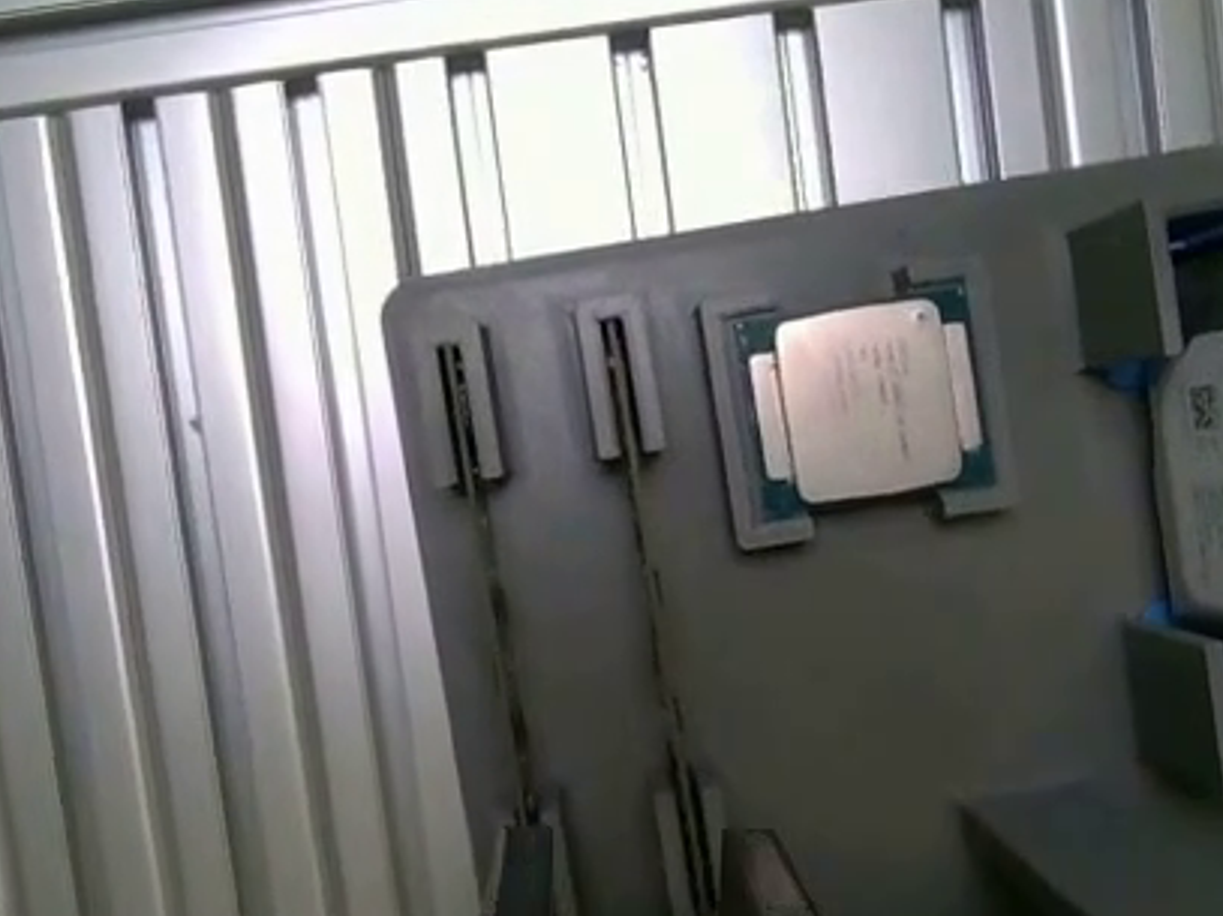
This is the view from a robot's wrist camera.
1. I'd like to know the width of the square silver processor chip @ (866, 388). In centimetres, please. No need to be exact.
4 centimetres
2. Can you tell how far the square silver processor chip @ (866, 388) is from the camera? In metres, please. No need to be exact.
0.26 metres
